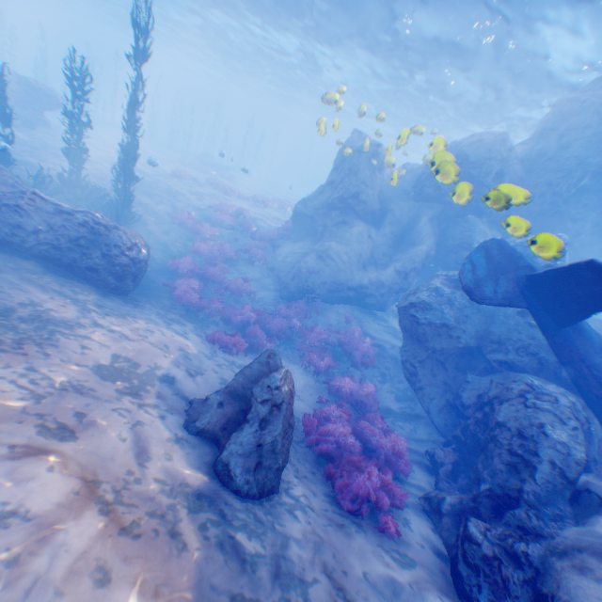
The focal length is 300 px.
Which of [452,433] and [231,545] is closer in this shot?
[231,545]

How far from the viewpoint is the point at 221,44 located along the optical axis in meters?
33.3

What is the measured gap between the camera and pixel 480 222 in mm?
15031

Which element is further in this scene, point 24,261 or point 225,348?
point 225,348

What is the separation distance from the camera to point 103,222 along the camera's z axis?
30.2 ft

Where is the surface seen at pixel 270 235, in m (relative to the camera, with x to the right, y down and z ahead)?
(-1.82, -3.89, 17.92)

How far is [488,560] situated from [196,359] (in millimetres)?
7049

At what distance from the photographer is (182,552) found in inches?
123

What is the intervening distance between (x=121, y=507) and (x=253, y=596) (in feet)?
5.44

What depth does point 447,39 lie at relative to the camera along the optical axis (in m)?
16.4

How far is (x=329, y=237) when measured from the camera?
15.2 m

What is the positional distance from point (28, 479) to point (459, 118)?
3533cm

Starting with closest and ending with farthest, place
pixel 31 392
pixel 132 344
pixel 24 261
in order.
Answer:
pixel 31 392 → pixel 132 344 → pixel 24 261

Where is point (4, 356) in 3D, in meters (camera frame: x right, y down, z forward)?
(-4.56, 0.84, 4.62)

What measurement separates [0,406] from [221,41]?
135ft

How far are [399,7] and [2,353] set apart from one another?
834 inches

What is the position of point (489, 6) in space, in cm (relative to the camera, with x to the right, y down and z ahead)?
(806, -1260, 1286)

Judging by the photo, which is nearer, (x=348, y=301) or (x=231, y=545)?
(x=231, y=545)

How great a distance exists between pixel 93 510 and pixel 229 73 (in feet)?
192

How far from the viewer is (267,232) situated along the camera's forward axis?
60.7ft

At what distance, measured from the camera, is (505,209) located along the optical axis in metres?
4.89

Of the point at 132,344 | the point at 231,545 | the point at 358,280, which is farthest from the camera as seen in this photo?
the point at 358,280

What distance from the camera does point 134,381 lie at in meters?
5.85
